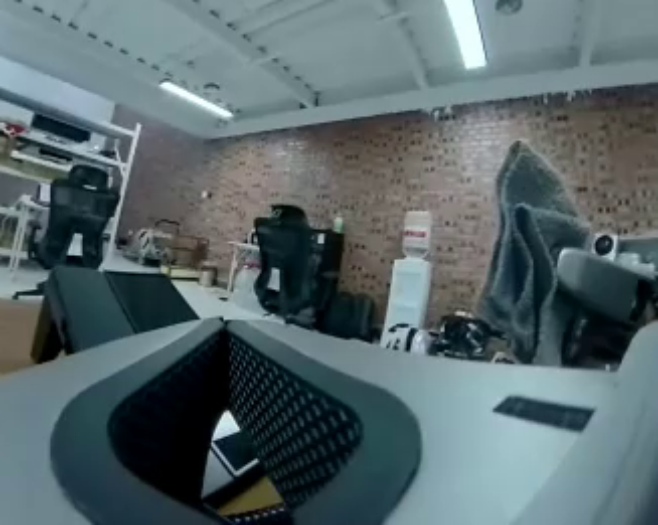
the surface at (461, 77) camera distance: 119.2 inches.
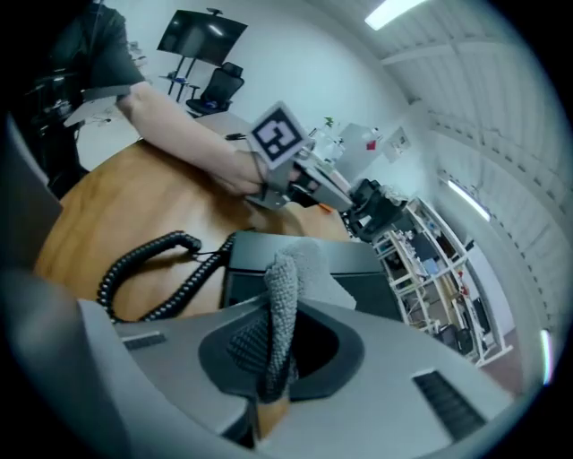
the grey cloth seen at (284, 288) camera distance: 3.4 inches.
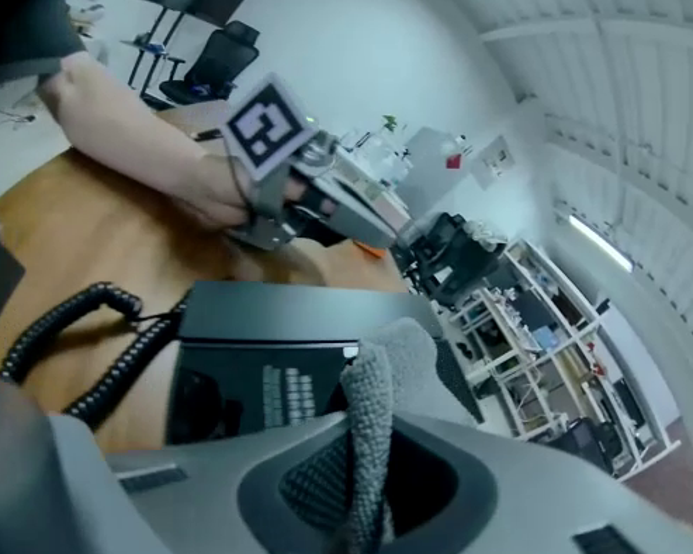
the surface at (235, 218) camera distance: 8.2 inches.
